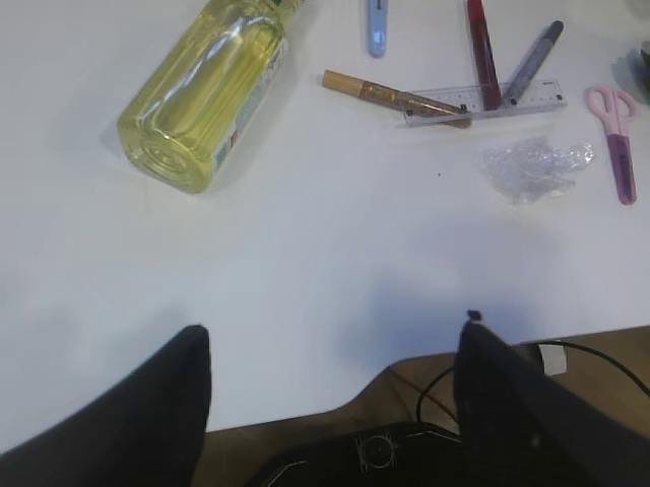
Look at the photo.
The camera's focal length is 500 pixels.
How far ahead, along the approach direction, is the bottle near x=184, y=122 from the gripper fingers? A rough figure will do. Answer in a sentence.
Counting only the direction the gripper points, the bottle near x=184, y=122 is ahead of the jaw tips by 8 inches.
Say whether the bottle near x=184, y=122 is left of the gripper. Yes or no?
Yes.
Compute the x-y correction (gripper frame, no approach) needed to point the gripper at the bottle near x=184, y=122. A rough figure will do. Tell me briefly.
Go 3 inches left and 1 inch up.
